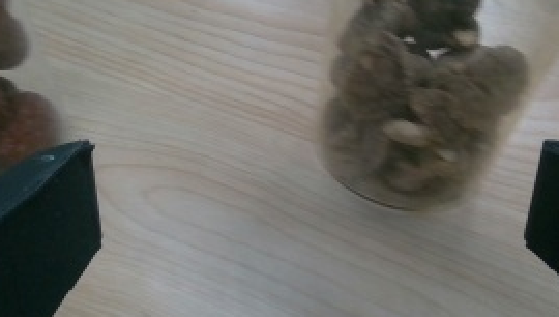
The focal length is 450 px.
Measure the straight-line distance from point (263, 104) to the nut jar seen at (431, 73). I need it in inches. Round it. Digits only.
3

What's the depth to point (253, 102) in inches? Round it. Digits only.
7

camera to the nut jar seen at (431, 73) distance pls
I need it in inches. Round it. Digits only.
5

Give me the direct distance from point (394, 143) to point (520, 257). I need it in inches. Round it. Digits only.
2

